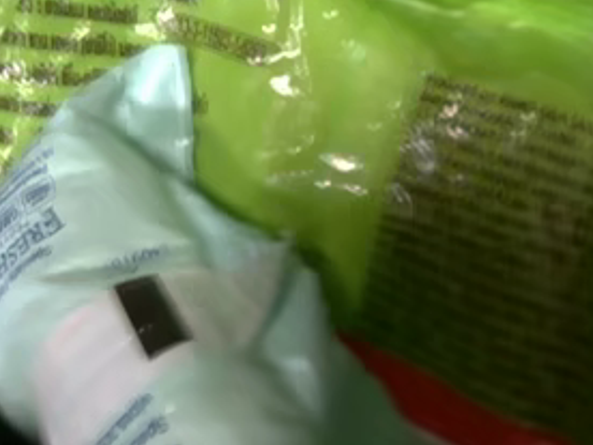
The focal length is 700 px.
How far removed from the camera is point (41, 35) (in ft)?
0.349

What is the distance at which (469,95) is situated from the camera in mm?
98

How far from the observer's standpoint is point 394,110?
0.100m

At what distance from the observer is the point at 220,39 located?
101mm

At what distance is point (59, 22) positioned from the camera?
10.5 centimetres

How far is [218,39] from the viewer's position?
0.331 ft

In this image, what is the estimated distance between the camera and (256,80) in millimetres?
101
